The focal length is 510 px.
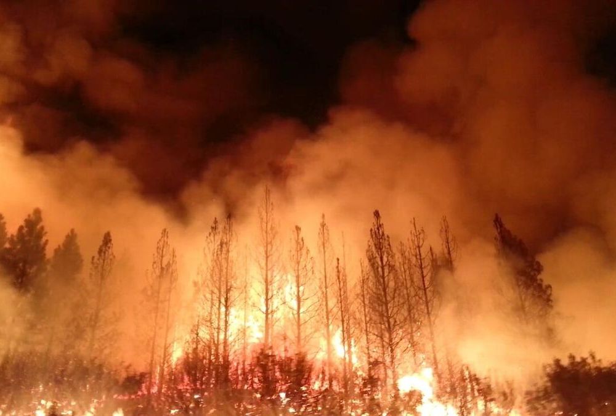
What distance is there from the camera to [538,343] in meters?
21.1

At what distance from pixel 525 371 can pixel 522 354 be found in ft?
11.5

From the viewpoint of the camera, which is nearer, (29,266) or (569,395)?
(569,395)

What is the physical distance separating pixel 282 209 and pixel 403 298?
26.8 ft

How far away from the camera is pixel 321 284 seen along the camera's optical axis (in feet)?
81.4

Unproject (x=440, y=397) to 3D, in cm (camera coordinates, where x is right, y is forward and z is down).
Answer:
(336, 1288, 479)

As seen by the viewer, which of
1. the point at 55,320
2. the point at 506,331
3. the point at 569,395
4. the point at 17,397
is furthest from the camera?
the point at 55,320

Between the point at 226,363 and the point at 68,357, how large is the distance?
8.01 m

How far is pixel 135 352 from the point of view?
2498cm

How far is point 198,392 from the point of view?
1140cm

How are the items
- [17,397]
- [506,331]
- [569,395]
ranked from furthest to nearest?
1. [506,331]
2. [17,397]
3. [569,395]

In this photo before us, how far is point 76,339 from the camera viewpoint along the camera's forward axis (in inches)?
933

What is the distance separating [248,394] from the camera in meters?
10.7

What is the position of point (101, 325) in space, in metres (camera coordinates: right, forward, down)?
(-9.92, 24.41, 5.65)

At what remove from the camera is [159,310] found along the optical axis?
25844 mm

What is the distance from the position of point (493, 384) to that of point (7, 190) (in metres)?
23.7

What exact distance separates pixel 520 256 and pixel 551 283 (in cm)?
194

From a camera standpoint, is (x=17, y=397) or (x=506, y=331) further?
(x=506, y=331)

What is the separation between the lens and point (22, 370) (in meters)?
17.6

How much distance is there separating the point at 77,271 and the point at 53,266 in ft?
3.92

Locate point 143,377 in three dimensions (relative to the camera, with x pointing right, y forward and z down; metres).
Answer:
(-4.86, 14.99, 4.99)

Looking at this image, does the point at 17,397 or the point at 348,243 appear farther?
the point at 348,243

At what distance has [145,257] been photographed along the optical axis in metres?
28.5
